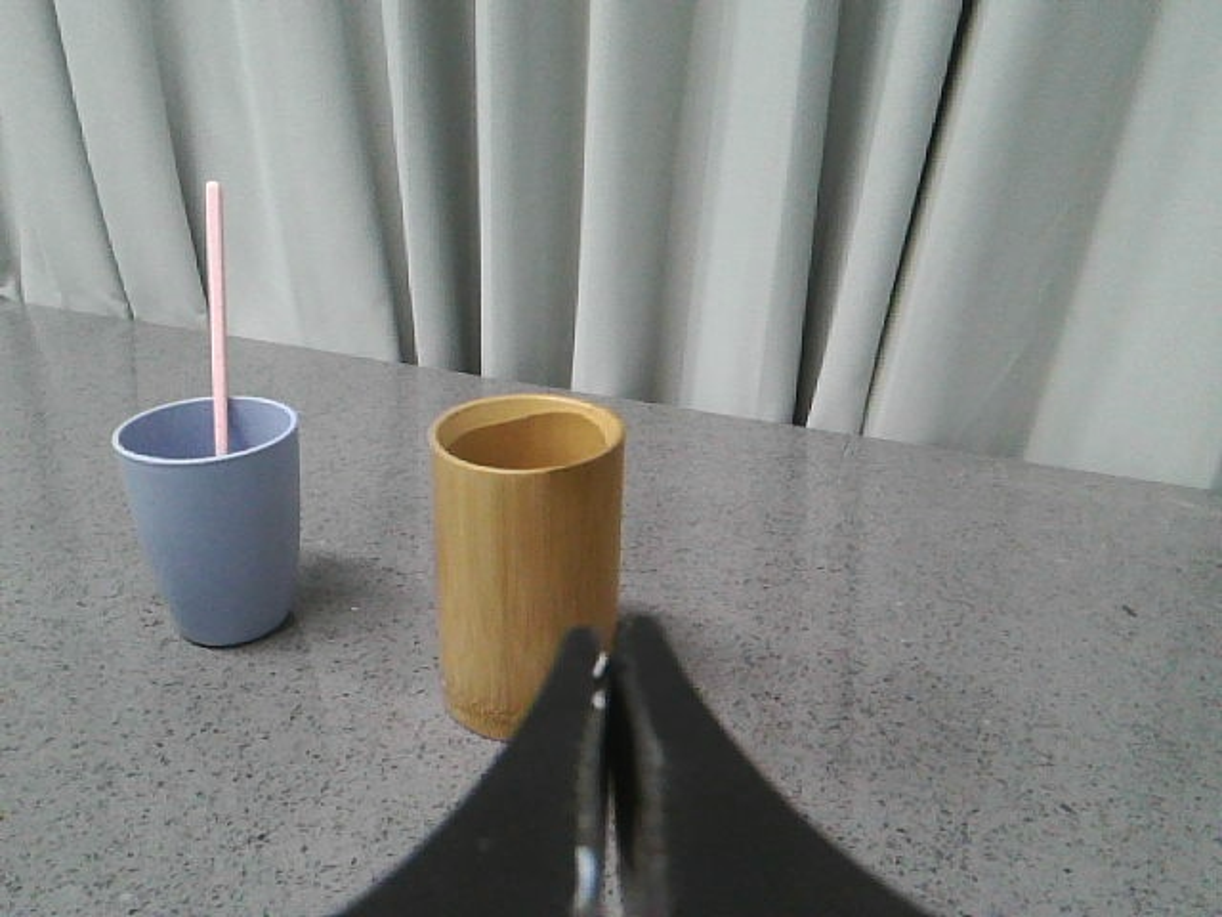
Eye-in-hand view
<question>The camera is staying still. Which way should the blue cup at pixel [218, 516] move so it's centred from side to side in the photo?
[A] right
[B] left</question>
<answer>[A]</answer>
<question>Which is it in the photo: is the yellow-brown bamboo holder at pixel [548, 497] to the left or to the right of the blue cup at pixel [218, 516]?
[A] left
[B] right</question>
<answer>[B]</answer>
